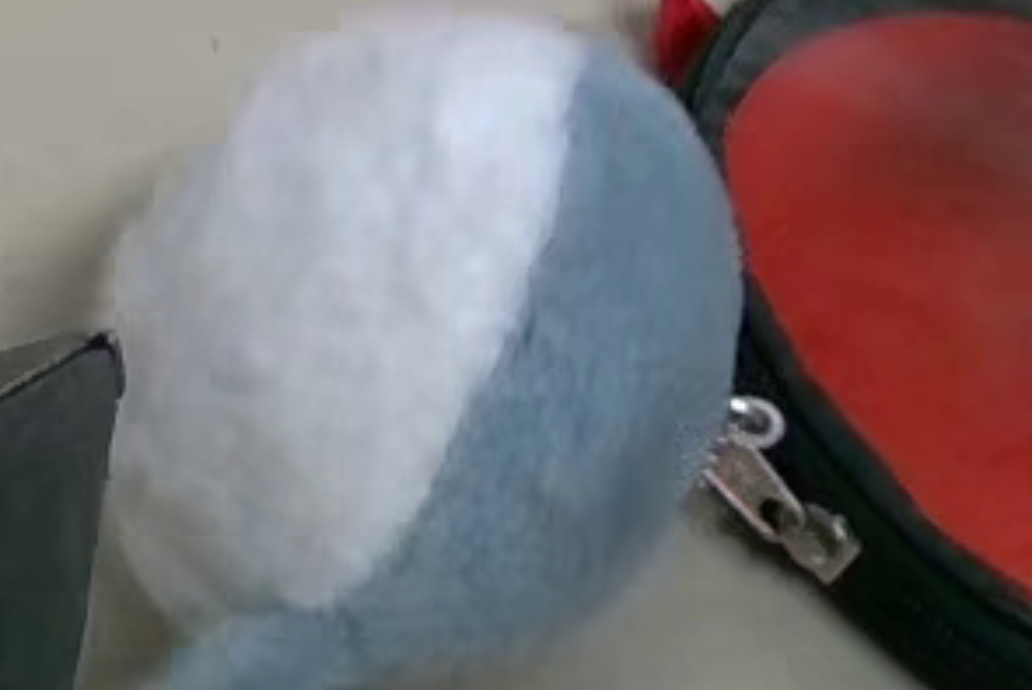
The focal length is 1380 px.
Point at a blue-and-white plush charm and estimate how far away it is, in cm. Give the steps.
Location: (421, 345)
Edge pixels: (423, 12), (423, 674)
Size in pixels = 674 - 12 = 662 px
True size ≈ 6.2 cm
Distance from the camera = focal length · true size / size in pixels = 1380 · 6.2 / 662 = 12.9 cm
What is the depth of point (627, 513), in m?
0.13
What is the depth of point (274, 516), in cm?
12.1
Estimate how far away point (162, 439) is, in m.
0.13
